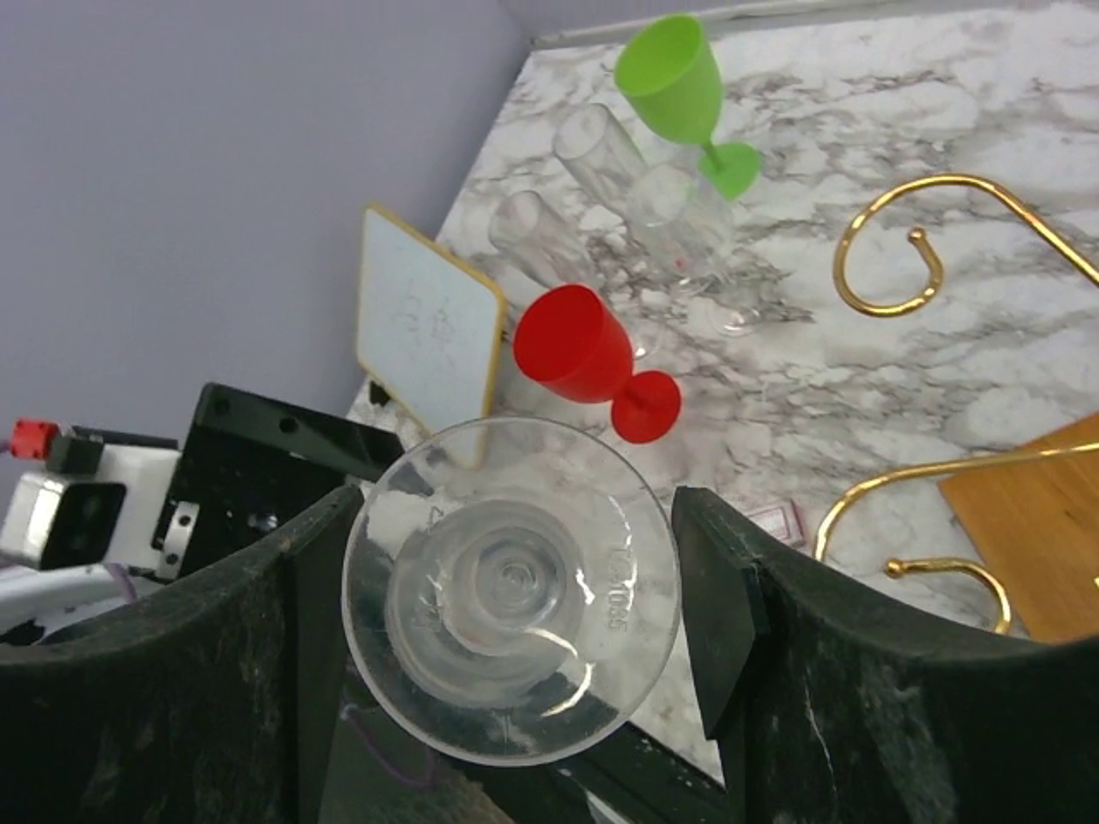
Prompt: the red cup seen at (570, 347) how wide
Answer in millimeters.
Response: 100 mm

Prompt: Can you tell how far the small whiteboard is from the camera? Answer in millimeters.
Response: 718 mm

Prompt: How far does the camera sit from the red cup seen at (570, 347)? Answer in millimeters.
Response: 510 mm

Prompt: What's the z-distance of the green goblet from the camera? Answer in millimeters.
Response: 601 mm

